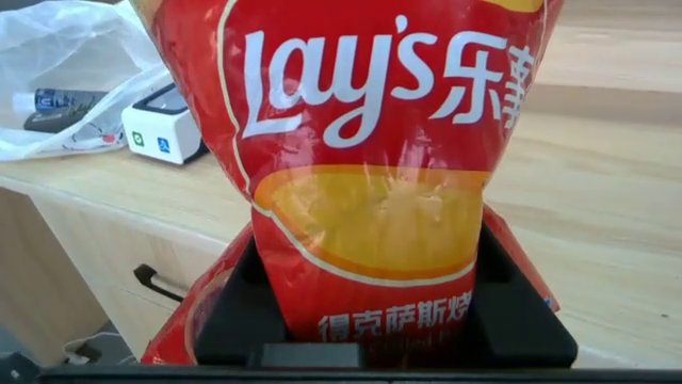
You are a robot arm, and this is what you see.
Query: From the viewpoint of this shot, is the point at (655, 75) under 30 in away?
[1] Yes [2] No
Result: 1
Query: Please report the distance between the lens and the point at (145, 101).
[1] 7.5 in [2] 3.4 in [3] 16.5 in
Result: 3
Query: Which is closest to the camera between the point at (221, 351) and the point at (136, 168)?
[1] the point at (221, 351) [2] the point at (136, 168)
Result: 1
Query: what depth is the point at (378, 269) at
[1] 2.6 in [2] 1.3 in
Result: 1
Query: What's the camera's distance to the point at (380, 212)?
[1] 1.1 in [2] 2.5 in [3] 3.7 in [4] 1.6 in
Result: 2
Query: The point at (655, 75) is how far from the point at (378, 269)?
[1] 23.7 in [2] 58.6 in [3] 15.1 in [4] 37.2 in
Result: 1
